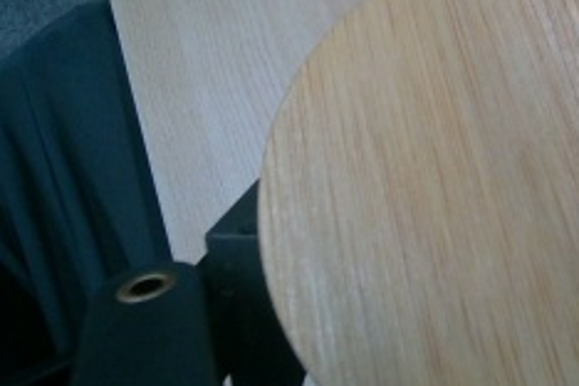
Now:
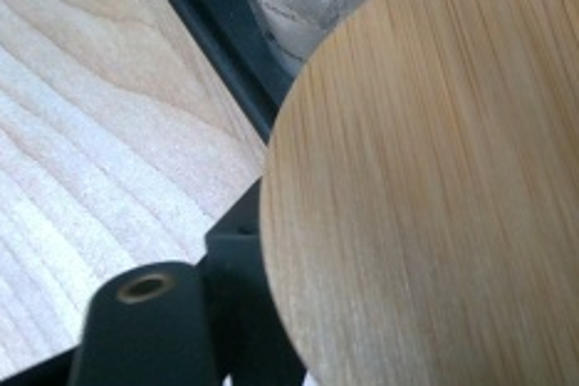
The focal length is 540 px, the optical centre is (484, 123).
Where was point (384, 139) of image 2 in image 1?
moved
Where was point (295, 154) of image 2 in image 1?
moved
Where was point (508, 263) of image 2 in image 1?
moved
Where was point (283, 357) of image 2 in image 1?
on the gripper
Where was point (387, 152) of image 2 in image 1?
moved
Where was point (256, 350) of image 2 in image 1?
on the gripper
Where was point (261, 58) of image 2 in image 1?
out of view
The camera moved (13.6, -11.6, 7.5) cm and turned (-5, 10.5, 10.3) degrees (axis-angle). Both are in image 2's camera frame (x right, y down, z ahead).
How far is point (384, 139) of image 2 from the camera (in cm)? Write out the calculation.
Same point in image 1: it moved, so can't triangulate
Depth ≈ 5.8 cm
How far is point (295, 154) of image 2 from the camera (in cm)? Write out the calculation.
Same point in image 1: it moved, so can't triangulate
Depth ≈ 5.8 cm
